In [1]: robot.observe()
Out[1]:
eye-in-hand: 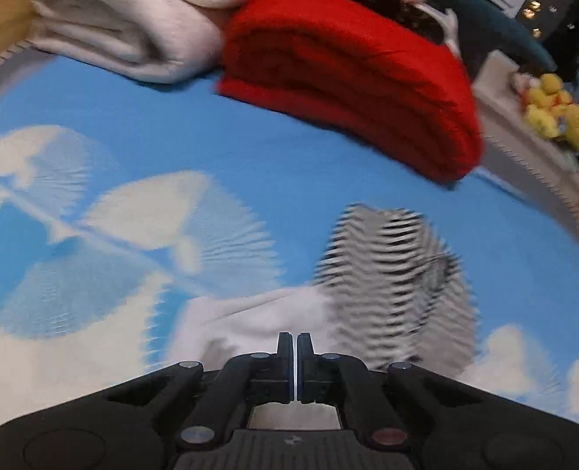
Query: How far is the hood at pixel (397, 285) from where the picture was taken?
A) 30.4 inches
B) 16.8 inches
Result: B
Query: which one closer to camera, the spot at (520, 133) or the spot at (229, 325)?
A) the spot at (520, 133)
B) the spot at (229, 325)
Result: B
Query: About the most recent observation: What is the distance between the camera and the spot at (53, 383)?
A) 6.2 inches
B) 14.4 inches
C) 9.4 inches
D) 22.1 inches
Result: C
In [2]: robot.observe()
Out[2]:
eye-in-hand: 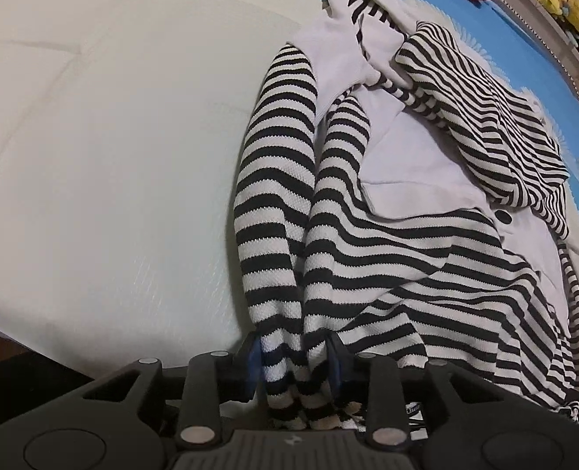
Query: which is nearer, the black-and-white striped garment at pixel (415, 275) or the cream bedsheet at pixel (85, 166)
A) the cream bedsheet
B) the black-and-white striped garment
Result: A
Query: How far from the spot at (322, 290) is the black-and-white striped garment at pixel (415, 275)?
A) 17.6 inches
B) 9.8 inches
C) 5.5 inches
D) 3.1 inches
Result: D
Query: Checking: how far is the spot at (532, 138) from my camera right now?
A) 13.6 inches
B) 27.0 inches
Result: A
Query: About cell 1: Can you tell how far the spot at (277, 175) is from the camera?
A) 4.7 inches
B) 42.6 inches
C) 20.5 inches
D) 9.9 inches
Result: C
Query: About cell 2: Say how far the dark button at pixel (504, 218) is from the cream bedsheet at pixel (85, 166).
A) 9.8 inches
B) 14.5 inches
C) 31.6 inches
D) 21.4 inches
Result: B
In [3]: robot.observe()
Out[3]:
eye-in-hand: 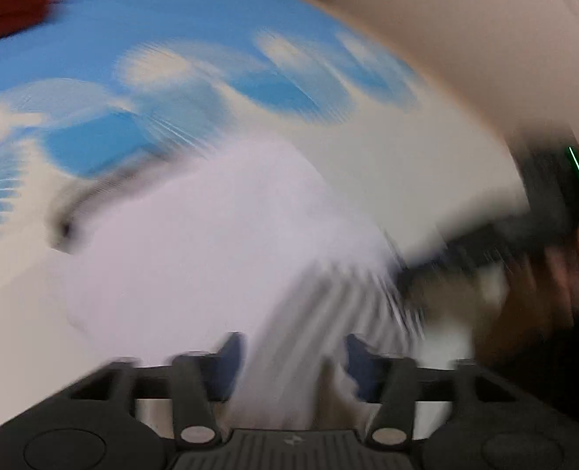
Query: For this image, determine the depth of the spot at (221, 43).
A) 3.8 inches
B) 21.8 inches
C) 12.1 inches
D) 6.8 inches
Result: B
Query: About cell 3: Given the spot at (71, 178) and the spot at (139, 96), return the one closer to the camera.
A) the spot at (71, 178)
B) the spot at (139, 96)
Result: A
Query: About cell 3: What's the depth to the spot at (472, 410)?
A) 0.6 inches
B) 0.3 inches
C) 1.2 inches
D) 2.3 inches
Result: D
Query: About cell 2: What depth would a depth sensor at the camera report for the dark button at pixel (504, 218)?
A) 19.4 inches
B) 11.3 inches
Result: B
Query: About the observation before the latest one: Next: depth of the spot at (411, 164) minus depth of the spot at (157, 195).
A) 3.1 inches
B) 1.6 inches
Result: A
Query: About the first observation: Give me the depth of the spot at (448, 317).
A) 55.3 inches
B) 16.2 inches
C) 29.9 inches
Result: B
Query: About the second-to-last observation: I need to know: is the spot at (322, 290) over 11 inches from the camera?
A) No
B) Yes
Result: A
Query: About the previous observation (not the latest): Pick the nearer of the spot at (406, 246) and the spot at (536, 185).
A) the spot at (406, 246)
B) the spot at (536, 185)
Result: A
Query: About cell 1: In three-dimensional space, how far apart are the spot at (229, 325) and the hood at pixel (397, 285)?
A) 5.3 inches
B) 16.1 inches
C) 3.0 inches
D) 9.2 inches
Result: D
